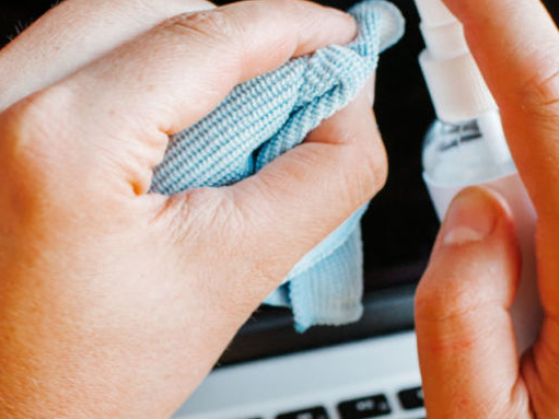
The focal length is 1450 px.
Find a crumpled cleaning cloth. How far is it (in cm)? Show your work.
Position in the image: (276, 132)
Edges: (295, 328), (354, 6)
Apparent size = sqrt((354 - 295)**2 + (328 - 6)**2) = 327 px
Real size ~ 7.6 cm
Depth = focal length * real size / apparent size = 1450 * 7.6 / 327 = 33.7 cm
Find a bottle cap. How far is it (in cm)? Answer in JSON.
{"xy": [446, 58], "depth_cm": 34.6}
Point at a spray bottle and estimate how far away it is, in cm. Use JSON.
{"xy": [469, 142], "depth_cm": 37.1}
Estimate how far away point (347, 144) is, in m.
0.342
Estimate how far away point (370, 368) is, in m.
0.420
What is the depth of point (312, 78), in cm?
33.6
